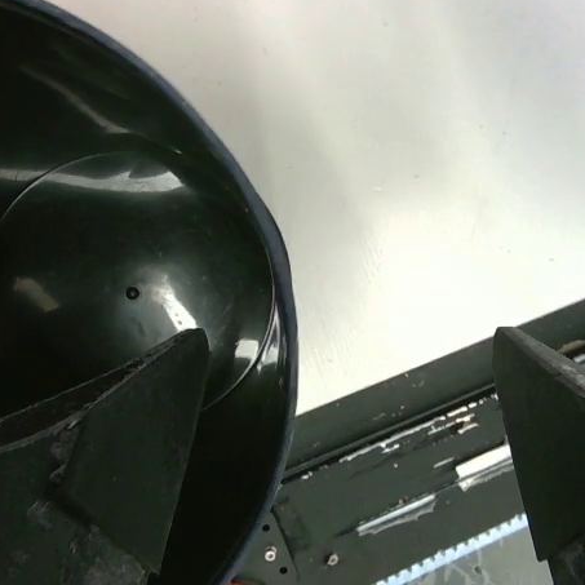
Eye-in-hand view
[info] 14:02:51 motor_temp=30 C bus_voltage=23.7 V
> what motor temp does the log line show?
30 C
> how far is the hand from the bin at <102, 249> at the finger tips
roughly 29.6 cm
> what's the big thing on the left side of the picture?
it's a shiny, dark round container, like a bin or bucket, seen from above.
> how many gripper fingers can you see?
there are two gripper fingers in view.
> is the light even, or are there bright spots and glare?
uneven, with some glare and bright reflections
